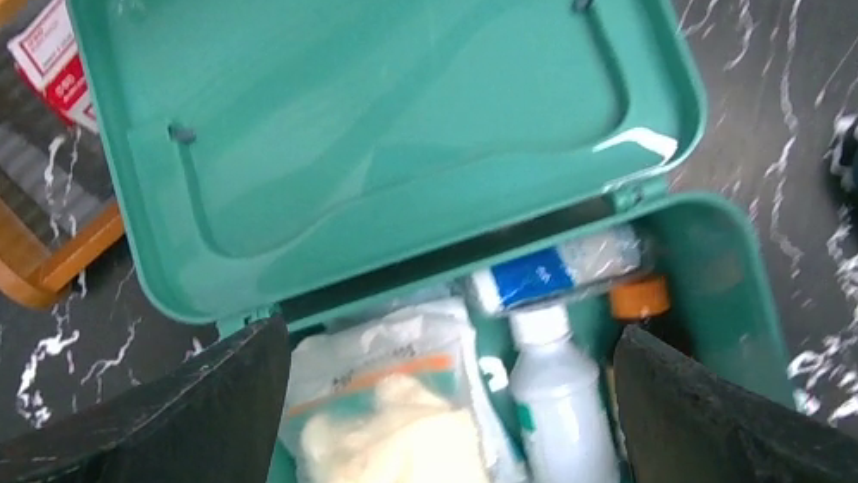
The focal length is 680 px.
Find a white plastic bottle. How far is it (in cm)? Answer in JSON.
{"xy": [555, 378], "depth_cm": 33.0}
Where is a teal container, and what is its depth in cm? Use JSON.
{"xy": [386, 71], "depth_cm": 26.9}
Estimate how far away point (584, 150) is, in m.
0.253
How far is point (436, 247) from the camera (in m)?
0.243
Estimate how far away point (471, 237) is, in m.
0.249
